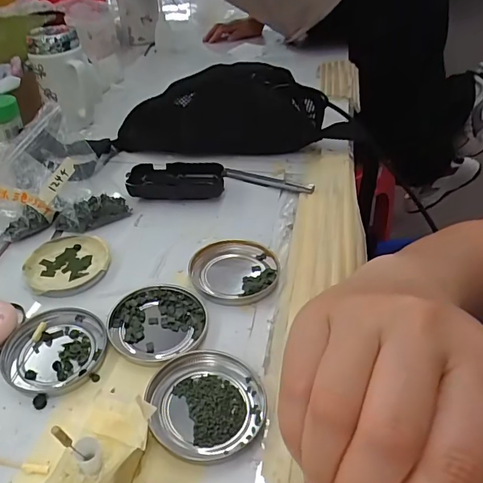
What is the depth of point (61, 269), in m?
0.419
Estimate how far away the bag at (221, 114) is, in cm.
56.9
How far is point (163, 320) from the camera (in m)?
0.357
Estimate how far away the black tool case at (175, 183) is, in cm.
51.3
